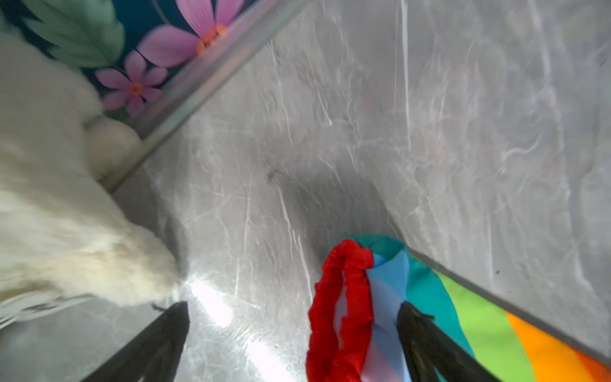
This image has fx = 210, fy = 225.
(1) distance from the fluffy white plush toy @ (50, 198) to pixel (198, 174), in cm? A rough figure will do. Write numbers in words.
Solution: Eight centimetres
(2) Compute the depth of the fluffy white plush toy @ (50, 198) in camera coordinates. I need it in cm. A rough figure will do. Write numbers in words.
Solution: Ten centimetres
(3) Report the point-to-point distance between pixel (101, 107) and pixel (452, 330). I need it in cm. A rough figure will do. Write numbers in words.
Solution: Thirty-two centimetres
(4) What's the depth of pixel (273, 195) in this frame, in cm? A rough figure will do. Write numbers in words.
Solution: Seventeen centimetres
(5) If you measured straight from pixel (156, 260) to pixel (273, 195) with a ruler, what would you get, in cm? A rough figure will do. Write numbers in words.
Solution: Nine centimetres
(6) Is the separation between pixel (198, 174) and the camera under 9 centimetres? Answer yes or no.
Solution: No
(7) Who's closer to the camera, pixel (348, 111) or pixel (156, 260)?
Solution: Pixel (156, 260)
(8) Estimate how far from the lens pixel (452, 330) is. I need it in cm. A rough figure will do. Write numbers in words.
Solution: Seventeen centimetres
